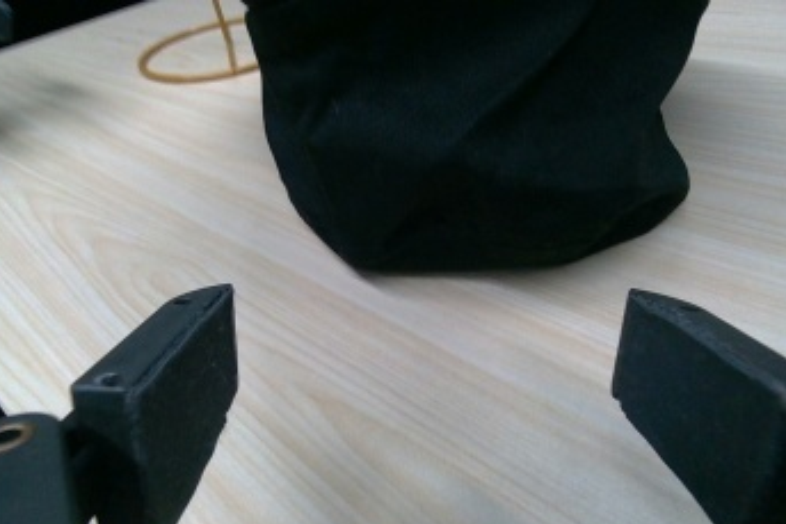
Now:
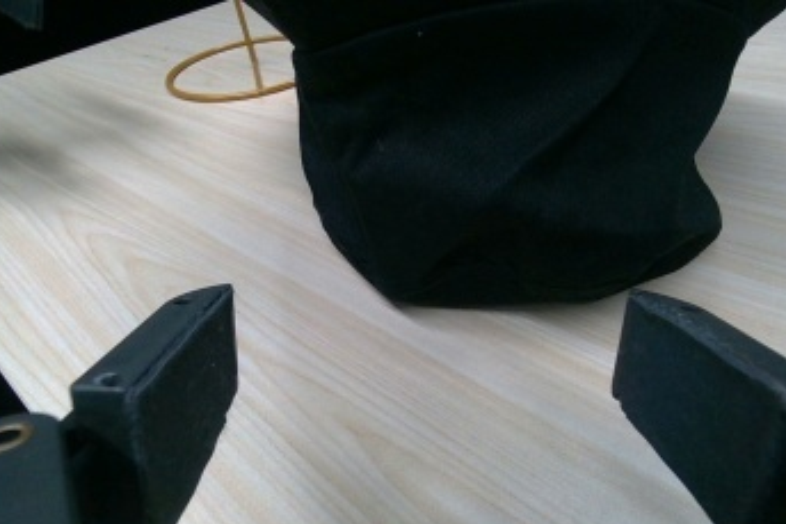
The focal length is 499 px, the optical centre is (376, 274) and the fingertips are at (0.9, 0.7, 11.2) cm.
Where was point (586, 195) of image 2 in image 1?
[544, 152]
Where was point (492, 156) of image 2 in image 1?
[446, 113]
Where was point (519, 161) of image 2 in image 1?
[473, 117]
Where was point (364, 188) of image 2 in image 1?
[322, 152]
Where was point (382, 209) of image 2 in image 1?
[340, 173]
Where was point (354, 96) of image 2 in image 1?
[307, 56]
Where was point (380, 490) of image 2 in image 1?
[353, 467]
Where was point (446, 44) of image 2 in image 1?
out of view
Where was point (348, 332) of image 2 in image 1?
[313, 303]
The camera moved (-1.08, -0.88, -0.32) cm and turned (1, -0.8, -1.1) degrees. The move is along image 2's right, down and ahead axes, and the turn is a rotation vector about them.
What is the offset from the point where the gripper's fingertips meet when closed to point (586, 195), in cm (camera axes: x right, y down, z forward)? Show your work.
Same point in image 1: (544, 152)
Lens distortion: small
With the camera's turn undone = (544, 152) rotated by (-1, 0.8, 1.1) degrees = (553, 164)
Disparity in x = 553 - 586 = -33 px
Pixels from centre = 553 - 376 = 177 px
Depth = (focal length * move right - pixels from centre * move ahead) / disparity = (499 * (-1.08) - 177 * (-0.32)) / (-33) = (-538.92 - (-56.64)) / (-33) = -482.28 / (-33) = 14.6 cm
Right of the camera = (x - centre x) * depth / focal length = (586 - 376) * 14.6 / 499 = 6.1 cm
Down from the camera = (y - centre y) * depth / focal length = (195 - 274) * 14.6 / 499 = -2.3 cm
From the fingertips = (right, down, depth) - fingertips = (6.1, -2.3, 14.6) - (0.9, 0.7, 11.2) = (5.2, -3.0, 3.4) cm
Between the fingers? no
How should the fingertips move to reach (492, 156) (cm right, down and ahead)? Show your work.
Same point in image 1: (446, 113)
Lens distortion: small
With the camera's turn undone = (446, 113) rotated by (-1, 0.8, 1.1) degrees = (456, 124)
Disparity in x = 456 - 492 = -36 px
Pixels from centre = 456 - 376 = 80 px
Depth = (focal length * move right - pixels from centre * move ahead) / disparity = (499 * (-1.08) - 80 * (-0.32)) / (-36) = (-538.92 - (-25.6)) / (-36) = -513.32 / (-36) = 14.3 cm
Right of the camera = (x - centre x) * depth / focal length = (492 - 376) * 14.3 / 499 = 3.3 cm
Down from the camera = (y - centre y) * depth / focal length = (156 - 274) * 14.3 / 499 = -3.4 cm
From the fingertips = (right, down, depth) - fingertips = (3.3, -3.4, 14.3) - (0.9, 0.7, 11.2) = (2.4, -4.1, 3.1) cm
Between the fingers? no
